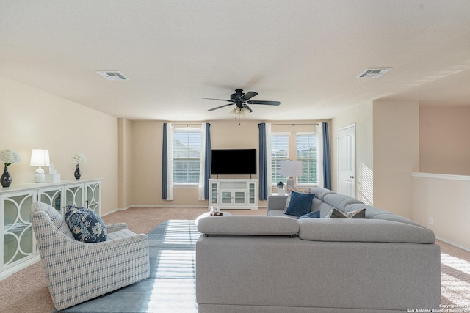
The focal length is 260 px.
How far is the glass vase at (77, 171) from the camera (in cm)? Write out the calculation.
Edges: (76, 163), (77, 179)
Physical span ≈ 28.8 cm
Apparent span = √((77 − 76)² + (179 − 163)²) = 16 px
Distance = focal length × physical span / apparent span = 260 × 28.8 / 16 = 468.0 cm
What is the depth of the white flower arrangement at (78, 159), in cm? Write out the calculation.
Edges: (72, 158), (86, 158)
Physical span ≈ 25.6 cm
Apparent span = 86 − 72 = 14 px
Distance = focal length × physical span / apparent span = 260 × 25.6 / 14 = 475.4 cm
